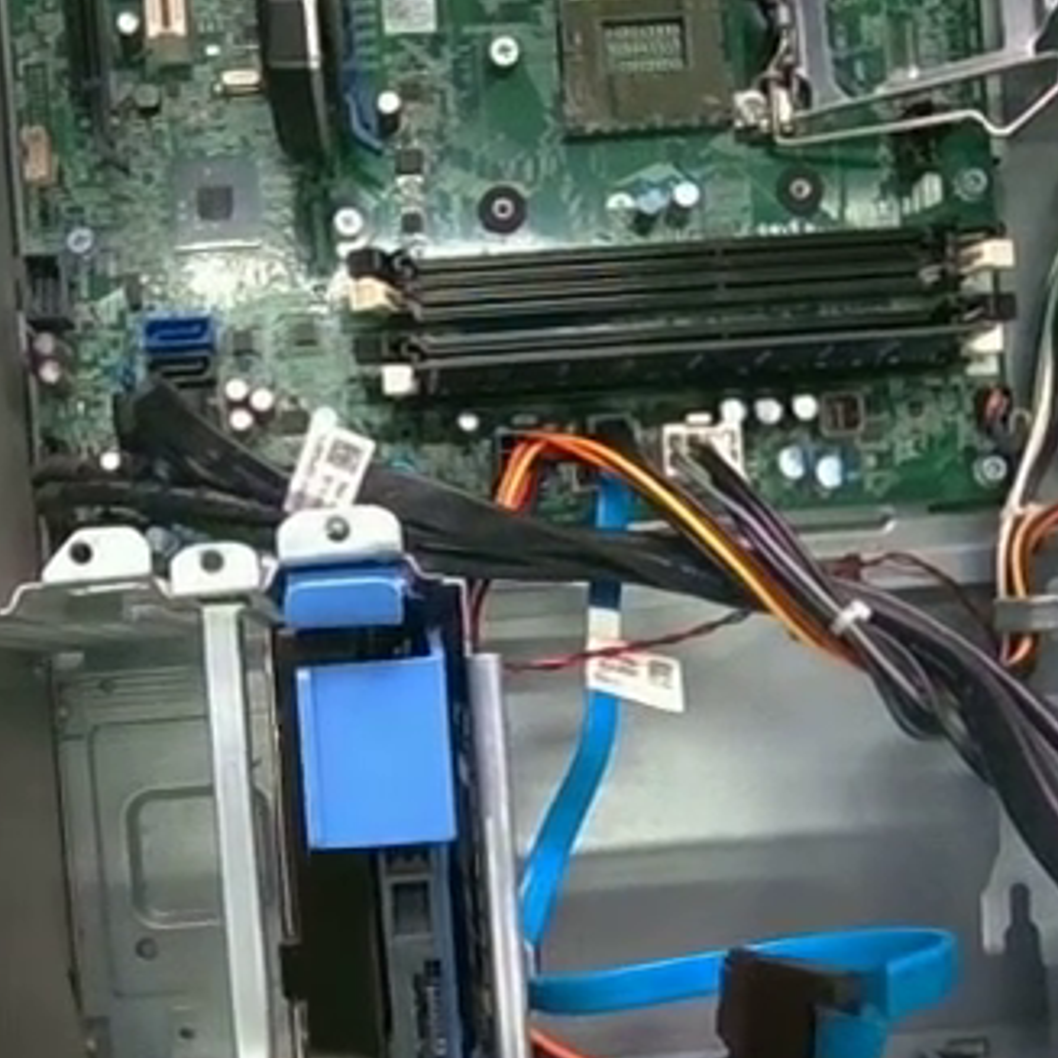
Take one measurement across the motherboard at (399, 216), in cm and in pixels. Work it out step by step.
Real size ~ 24.5 cm
Endpoints: (21, 216), (998, 216)
Apparent size = 998 - 21 = 977 px
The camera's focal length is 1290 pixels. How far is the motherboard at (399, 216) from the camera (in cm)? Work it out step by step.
Distance from the camera = focal length * real size / apparent size = 1290 * 24.5 / 977 = 32.3 cm
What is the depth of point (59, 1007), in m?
0.304
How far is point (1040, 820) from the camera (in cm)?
22.8
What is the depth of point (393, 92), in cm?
31.1
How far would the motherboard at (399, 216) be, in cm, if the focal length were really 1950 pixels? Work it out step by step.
Distance from the camera = focal length * real size / apparent size = 1950 * 24.5 / 977 = 48.9 cm
